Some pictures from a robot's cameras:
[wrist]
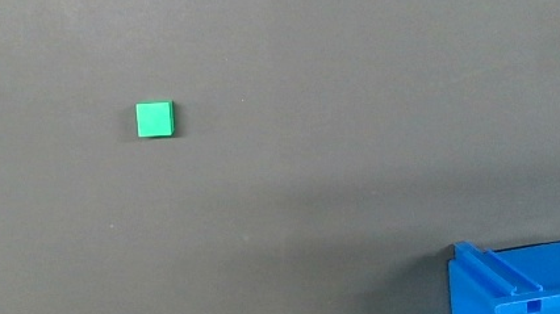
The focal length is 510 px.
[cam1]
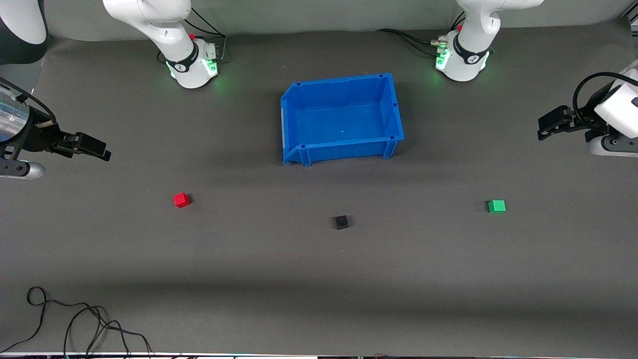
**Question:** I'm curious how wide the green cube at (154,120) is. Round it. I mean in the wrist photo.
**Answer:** 4 cm

